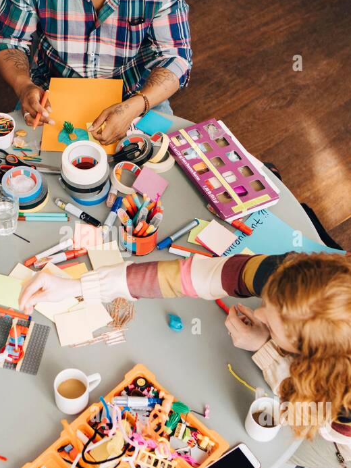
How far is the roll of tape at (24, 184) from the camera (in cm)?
167.5
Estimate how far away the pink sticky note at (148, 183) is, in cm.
172.0
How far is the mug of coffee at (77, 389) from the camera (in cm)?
142.6
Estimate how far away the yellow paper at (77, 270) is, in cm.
161.3
